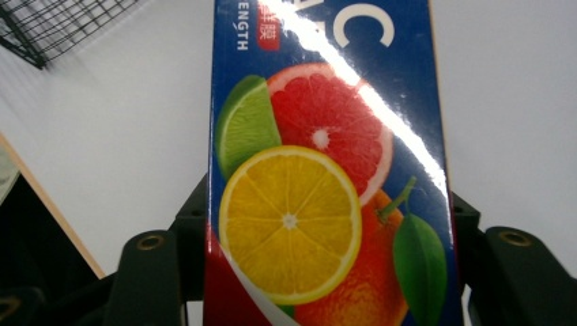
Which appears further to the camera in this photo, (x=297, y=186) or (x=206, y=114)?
(x=206, y=114)

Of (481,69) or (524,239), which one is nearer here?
(524,239)

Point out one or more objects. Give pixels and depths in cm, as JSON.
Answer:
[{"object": "box", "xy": [327, 136], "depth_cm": 7.4}]

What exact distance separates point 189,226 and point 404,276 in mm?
53

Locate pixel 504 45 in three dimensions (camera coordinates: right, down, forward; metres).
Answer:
(0.186, -0.101, 0.253)

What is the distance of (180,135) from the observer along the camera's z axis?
0.797 ft

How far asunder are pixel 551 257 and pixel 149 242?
0.089 meters

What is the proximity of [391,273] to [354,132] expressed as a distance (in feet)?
0.113

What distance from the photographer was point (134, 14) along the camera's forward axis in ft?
0.869

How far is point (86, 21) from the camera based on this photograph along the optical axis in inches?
10.45

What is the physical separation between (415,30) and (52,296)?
34.9 centimetres

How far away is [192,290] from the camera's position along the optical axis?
0.074m

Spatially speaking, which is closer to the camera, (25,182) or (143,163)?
(143,163)

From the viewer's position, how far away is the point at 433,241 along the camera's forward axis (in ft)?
0.225

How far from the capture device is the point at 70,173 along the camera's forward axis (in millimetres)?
242

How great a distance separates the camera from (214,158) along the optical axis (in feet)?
0.243

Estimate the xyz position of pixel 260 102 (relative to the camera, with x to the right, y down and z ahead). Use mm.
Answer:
(-7, -15, 76)

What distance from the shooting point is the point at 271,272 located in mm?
68
